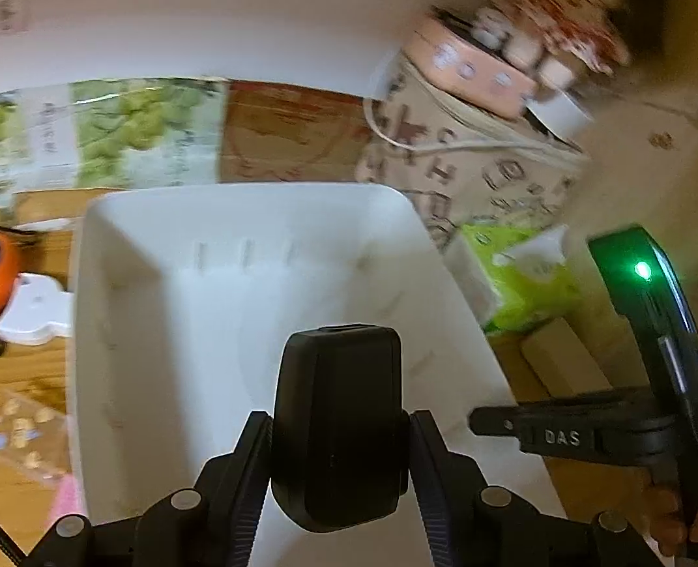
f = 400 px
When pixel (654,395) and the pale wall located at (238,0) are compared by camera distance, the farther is the pale wall located at (238,0).
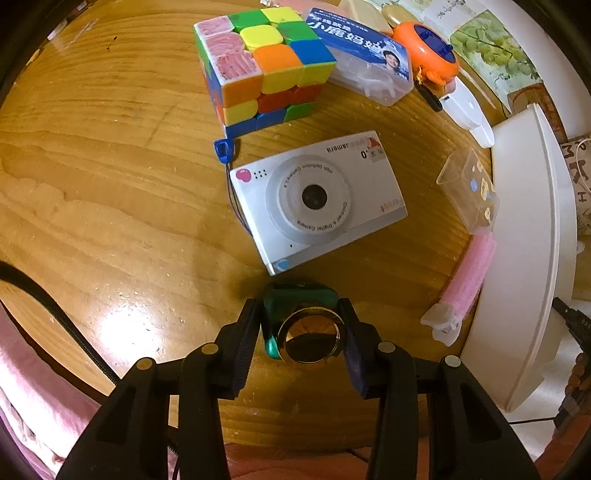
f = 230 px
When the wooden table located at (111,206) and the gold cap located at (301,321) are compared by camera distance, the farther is the wooden table.
